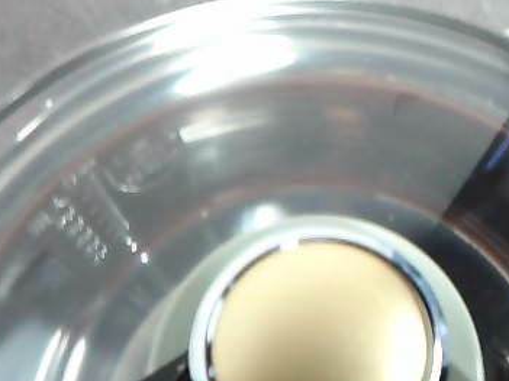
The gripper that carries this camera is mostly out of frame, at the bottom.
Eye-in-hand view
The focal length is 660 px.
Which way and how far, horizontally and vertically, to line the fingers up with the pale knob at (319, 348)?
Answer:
Left 0.005 m, up 0.012 m.
